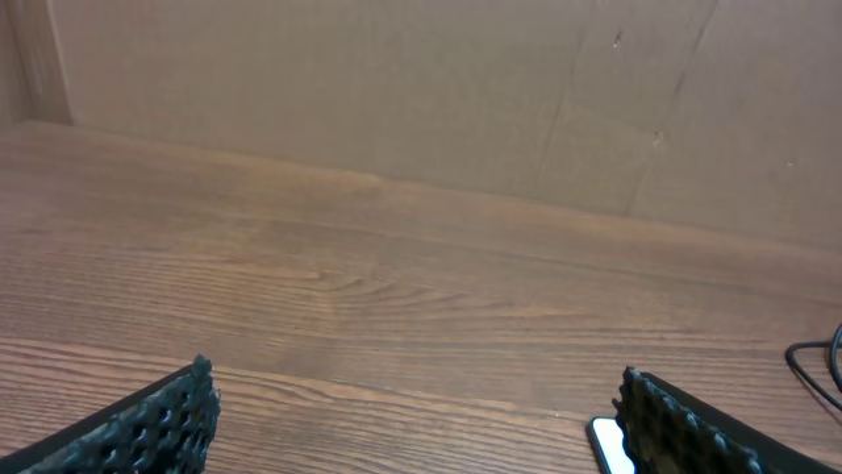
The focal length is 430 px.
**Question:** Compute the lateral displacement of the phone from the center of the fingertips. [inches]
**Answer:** 4.9 in right.

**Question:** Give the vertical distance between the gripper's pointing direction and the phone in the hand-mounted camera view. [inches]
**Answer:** 6.7 in down.

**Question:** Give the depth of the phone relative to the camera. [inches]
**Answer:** About 11.4 in.

